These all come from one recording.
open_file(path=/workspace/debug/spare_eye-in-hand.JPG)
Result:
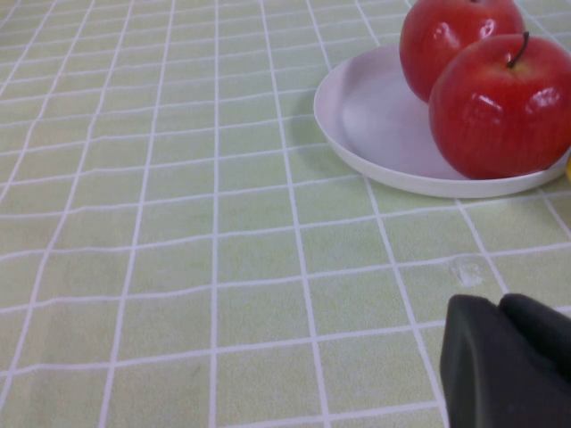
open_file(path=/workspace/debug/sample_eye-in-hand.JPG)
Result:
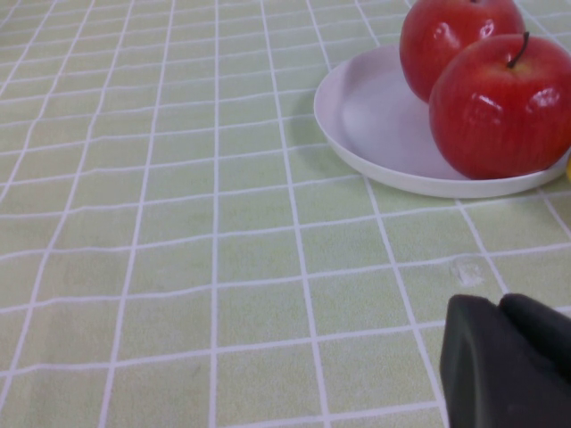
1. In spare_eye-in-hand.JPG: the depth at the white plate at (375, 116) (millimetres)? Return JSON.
{"answer_mm": 393}
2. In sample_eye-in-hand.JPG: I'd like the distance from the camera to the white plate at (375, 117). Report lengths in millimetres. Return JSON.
{"answer_mm": 392}
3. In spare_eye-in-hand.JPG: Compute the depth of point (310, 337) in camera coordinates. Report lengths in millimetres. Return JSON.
{"answer_mm": 260}
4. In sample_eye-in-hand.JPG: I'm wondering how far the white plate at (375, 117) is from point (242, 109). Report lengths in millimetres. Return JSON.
{"answer_mm": 106}
